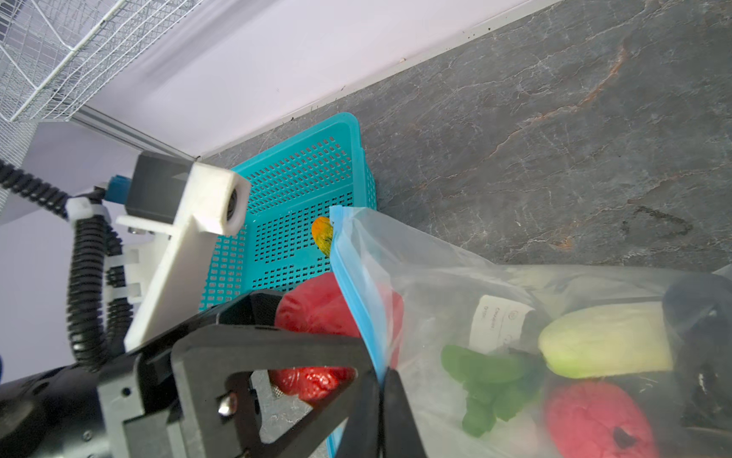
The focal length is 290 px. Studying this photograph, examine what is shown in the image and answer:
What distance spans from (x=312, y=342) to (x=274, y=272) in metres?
0.418

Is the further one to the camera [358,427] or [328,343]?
[328,343]

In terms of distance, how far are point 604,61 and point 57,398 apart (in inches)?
20.24

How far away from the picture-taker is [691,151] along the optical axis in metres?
0.254

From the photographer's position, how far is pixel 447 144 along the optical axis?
394mm

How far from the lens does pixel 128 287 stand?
146 mm

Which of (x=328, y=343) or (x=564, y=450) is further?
(x=564, y=450)

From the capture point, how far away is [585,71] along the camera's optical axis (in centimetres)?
32.2

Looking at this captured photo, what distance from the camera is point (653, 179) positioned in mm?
264

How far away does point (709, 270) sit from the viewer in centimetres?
23.0

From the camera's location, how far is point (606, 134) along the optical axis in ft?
0.967

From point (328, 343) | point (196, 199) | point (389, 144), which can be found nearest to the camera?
point (328, 343)

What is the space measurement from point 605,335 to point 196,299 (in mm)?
305

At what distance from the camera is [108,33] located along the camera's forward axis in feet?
0.974

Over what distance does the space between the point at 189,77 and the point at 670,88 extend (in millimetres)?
729

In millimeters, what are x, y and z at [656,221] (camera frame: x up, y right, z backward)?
(7, 275, -256)

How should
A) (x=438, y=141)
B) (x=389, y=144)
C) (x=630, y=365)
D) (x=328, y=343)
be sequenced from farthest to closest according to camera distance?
(x=389, y=144) > (x=438, y=141) > (x=630, y=365) > (x=328, y=343)

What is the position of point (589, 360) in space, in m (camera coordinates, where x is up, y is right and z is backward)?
(-0.102, 0.185, -0.229)

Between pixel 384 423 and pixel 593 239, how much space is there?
0.309 m

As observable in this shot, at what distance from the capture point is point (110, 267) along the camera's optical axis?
0.145 meters

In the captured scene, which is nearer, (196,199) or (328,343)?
(328,343)

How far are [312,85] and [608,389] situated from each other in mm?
595

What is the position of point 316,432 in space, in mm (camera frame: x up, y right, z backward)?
(-74, -19, -114)
